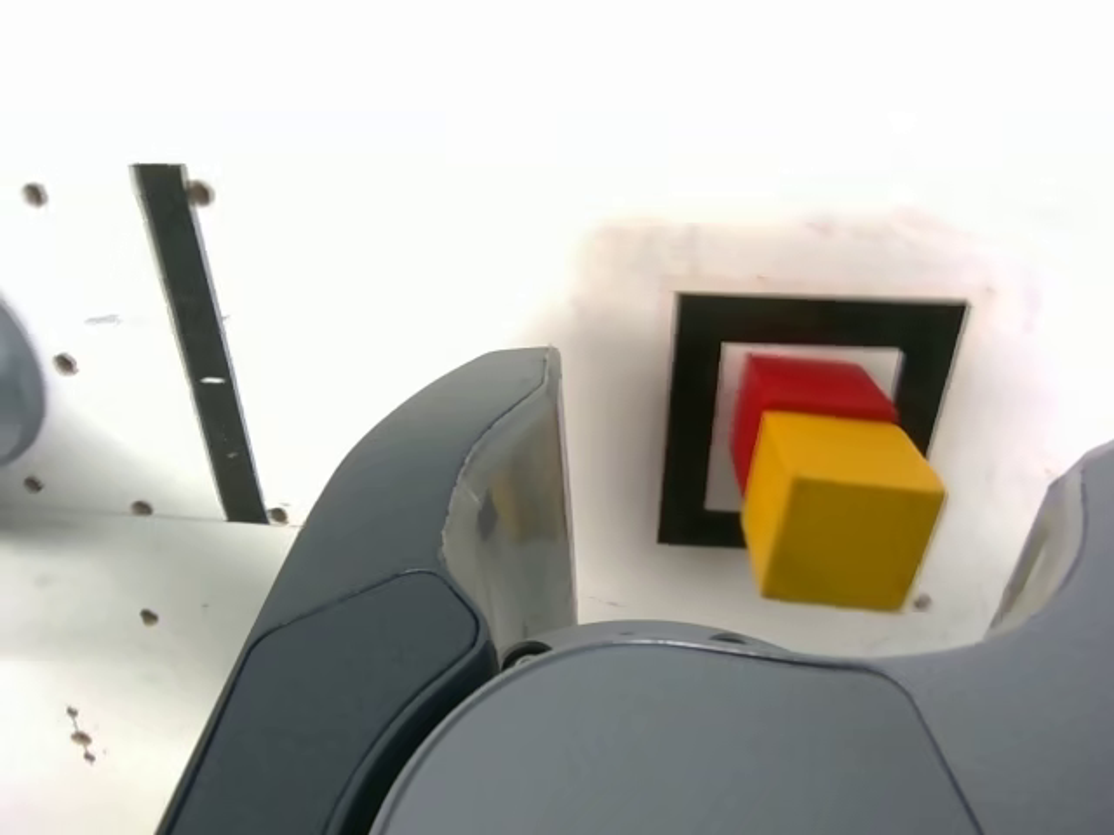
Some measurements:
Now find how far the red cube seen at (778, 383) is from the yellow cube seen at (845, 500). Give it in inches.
approximately 2.2 inches
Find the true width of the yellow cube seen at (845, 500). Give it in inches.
approximately 2.1 inches
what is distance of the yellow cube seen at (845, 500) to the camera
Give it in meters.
approximately 0.175 meters
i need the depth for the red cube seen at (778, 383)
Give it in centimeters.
approximately 22.0 centimeters
